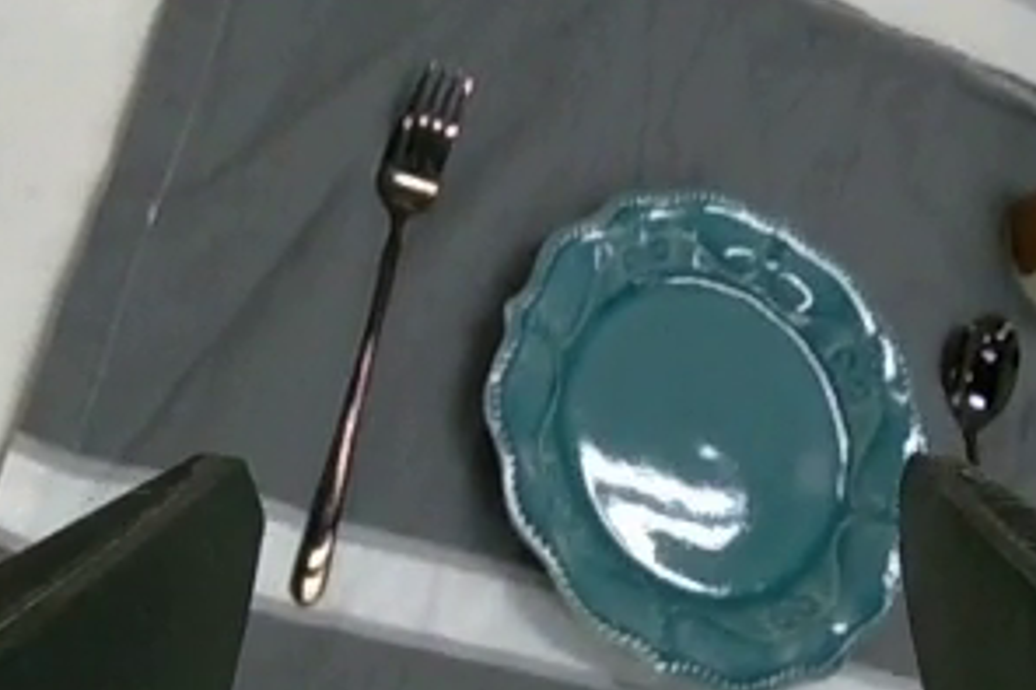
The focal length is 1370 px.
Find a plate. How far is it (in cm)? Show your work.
Pixel: (701, 408)
Endpoints: (568, 230), (850, 652)
Size in the image = sqrt((850 - 568)^2 + (652 - 230)^2) = 508 px
True size ≈ 20.2 cm
Depth = focal length * true size / size in the image = 1370 * 20.2 / 508 = 54.5 cm
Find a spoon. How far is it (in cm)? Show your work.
Pixel: (981, 348)
Endpoints: (981, 316), (981, 429)
Size in the image = 429 - 316 = 113 px
True size ≈ 5.3 cm
Depth = focal length * true size / size in the image = 1370 * 5.3 / 113 = 64.3 cm
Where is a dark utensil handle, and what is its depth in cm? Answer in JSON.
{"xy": [313, 565], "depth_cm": 46.9}
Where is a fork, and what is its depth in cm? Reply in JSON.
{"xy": [421, 138], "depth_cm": 53.6}
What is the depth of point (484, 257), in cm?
53.6
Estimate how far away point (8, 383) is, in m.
0.444
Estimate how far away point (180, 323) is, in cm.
47.3
